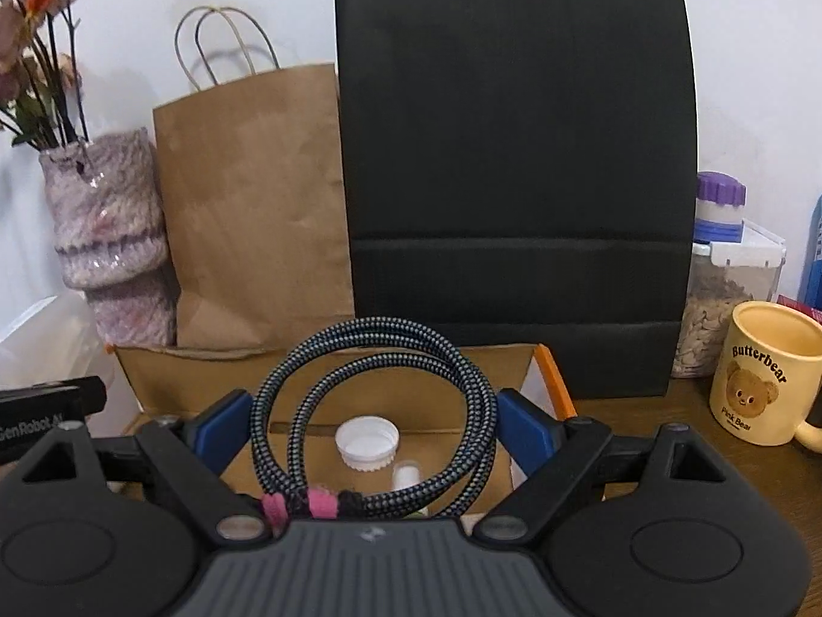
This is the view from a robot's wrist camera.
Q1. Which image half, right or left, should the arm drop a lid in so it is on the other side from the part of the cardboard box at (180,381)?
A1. right

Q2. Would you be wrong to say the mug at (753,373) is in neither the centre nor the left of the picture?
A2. no

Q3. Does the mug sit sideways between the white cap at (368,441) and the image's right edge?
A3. yes

